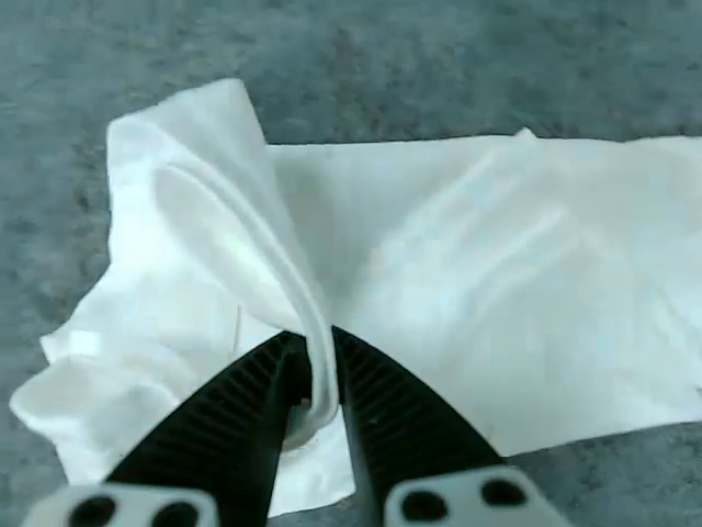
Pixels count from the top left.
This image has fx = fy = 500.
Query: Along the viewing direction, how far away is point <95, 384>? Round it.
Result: ~0.15m
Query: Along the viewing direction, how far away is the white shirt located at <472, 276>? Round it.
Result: ~0.18m
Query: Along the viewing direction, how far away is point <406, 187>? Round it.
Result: ~0.18m
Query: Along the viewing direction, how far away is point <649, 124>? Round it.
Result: ~0.18m
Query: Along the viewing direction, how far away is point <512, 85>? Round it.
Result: ~0.18m
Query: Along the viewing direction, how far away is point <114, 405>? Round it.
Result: ~0.15m
